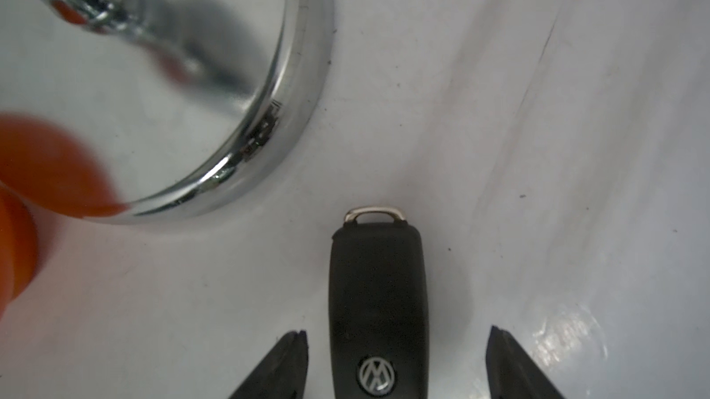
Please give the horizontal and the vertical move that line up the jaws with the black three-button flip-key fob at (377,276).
Left 0.3 inches and up 0.6 inches.

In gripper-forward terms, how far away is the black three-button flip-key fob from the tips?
0.5 inches.

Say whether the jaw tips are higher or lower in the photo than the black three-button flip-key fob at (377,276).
Lower.

